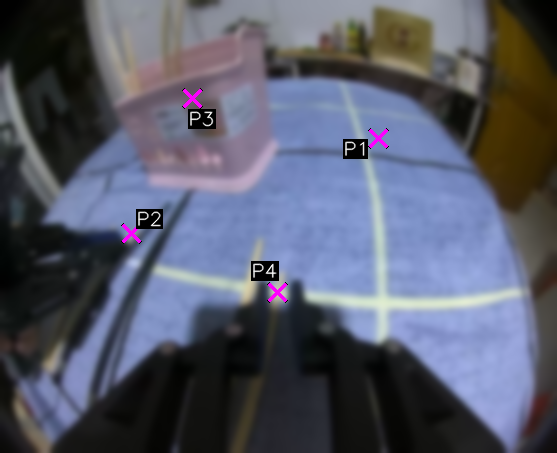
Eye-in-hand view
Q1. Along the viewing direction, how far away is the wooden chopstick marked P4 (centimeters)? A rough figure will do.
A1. 13 cm.

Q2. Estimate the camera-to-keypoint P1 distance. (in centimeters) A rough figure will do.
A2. 23 cm.

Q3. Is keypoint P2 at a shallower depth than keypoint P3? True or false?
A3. False.

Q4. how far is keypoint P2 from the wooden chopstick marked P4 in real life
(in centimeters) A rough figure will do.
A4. 15 cm.

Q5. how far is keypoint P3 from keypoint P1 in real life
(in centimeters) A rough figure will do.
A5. 21 cm.

